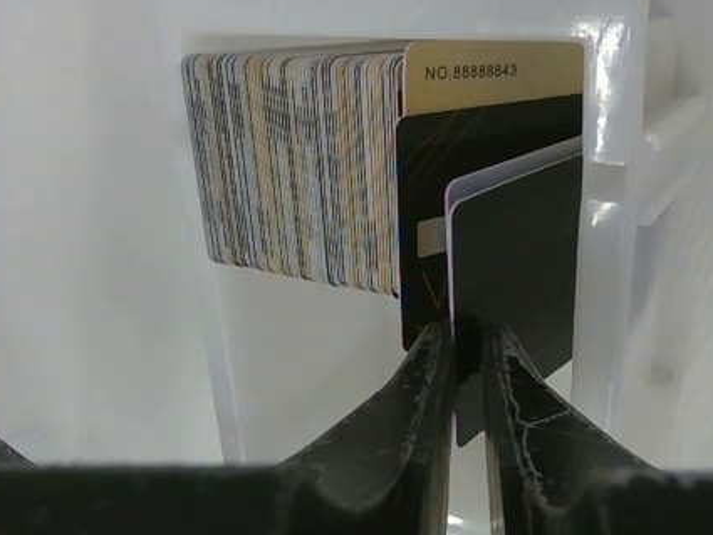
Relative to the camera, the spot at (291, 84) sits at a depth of 0.164 metres.
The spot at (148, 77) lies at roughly 0.307 metres from the camera.
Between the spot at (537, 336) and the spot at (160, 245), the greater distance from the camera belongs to the spot at (160, 245).
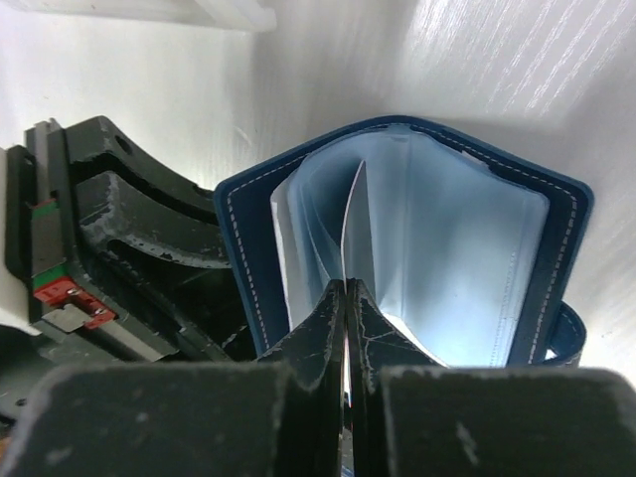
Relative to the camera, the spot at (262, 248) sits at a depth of 0.150 metres.
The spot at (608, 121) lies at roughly 0.130 metres from the camera.
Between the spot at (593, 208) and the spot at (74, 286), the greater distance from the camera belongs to the spot at (593, 208).
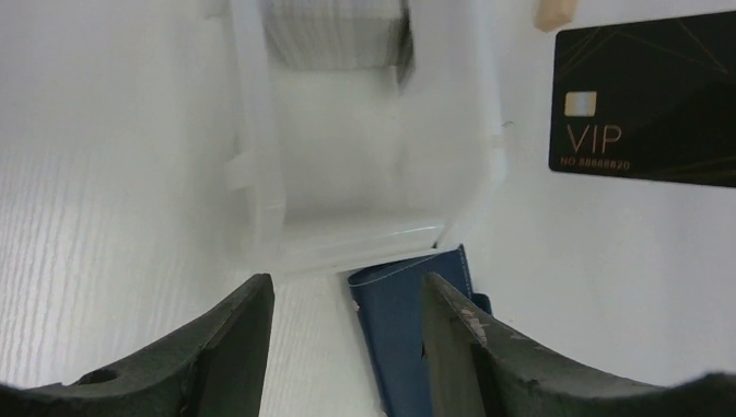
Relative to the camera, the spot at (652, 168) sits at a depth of 0.168 metres.
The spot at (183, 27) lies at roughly 0.241 metres from the camera.
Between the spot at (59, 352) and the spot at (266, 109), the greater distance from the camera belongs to the spot at (59, 352).
